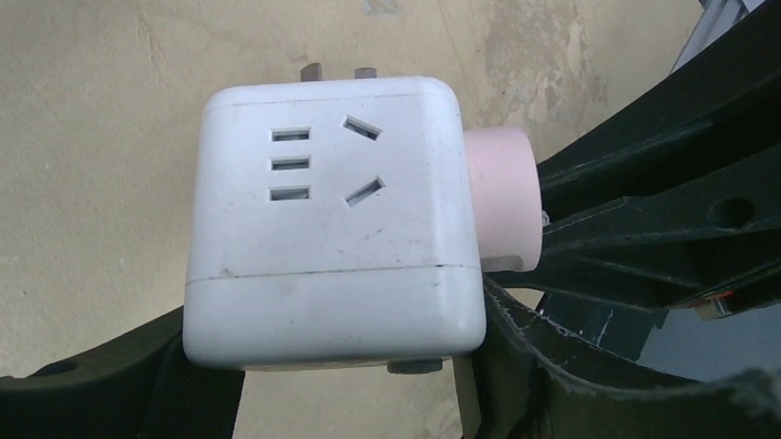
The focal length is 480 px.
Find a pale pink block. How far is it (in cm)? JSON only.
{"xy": [502, 163], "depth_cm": 10.5}
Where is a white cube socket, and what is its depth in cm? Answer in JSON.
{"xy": [336, 265], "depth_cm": 8.5}
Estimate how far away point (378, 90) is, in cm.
9.8
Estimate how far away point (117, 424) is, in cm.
6.7
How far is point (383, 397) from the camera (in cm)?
30.1
